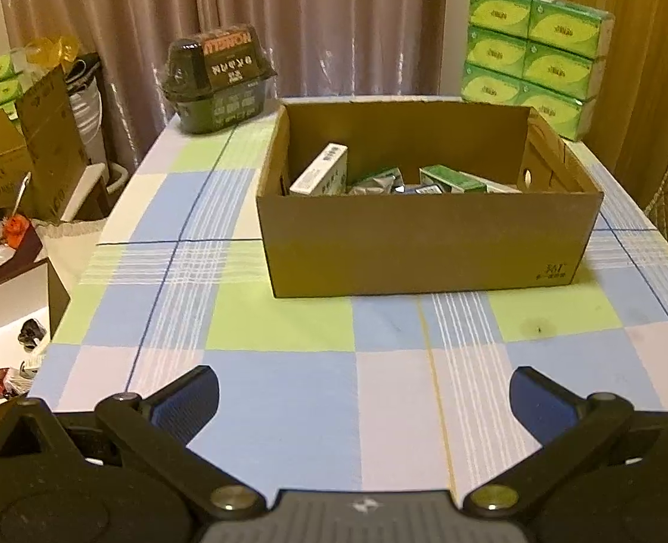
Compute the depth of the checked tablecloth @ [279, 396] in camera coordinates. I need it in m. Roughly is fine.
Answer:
about 0.38 m
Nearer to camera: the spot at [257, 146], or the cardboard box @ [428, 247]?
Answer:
the cardboard box @ [428, 247]
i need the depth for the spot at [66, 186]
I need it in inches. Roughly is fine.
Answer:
about 48 in
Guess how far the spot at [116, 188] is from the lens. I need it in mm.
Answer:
about 1645 mm
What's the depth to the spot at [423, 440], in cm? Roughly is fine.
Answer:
about 34 cm
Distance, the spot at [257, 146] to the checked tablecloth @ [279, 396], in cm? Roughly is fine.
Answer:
about 47 cm
